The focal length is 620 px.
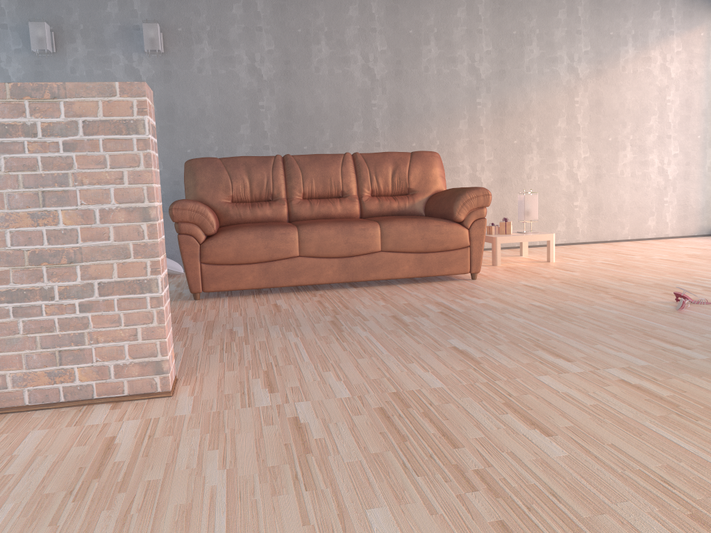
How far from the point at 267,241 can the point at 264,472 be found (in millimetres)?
2597

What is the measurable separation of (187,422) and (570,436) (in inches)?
43.8

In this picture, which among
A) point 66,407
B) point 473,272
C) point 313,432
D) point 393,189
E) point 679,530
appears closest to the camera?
point 679,530

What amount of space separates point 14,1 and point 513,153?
15.3 ft

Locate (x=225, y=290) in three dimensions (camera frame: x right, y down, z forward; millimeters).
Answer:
(-849, 156, 4017)

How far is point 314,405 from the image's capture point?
1981 millimetres

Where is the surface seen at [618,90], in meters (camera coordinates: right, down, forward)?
(2.69, -1.80, 6.30)

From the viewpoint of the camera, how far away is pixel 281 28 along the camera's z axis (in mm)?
5562

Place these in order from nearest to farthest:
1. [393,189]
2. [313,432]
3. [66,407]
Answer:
[313,432] < [66,407] < [393,189]

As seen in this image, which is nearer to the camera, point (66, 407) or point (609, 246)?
point (66, 407)

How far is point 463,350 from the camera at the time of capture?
255cm

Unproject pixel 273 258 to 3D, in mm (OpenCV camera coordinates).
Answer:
(-540, -52, 4042)

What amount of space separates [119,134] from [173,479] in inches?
43.8

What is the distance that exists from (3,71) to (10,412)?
419 cm

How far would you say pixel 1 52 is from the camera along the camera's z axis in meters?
5.13

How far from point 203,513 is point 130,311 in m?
0.93

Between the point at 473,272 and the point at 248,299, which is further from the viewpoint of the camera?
the point at 473,272

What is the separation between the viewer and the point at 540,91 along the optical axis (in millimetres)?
6127

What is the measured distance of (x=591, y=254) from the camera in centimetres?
555

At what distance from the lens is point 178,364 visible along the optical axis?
2518 millimetres

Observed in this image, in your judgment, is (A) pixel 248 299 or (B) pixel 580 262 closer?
(A) pixel 248 299

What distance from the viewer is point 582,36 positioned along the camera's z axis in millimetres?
6148

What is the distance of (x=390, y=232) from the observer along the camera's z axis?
4.18m
